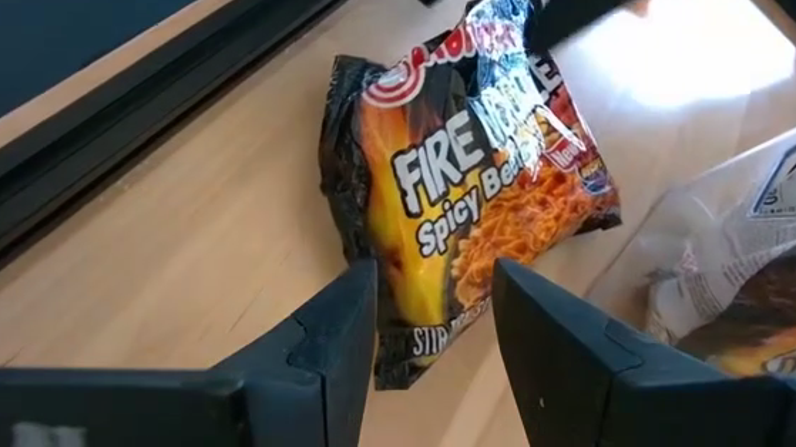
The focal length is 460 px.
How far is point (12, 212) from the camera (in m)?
0.125
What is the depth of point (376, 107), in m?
0.156
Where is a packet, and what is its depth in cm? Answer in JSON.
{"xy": [466, 178], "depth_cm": 15.8}
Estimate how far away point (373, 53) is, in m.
0.214
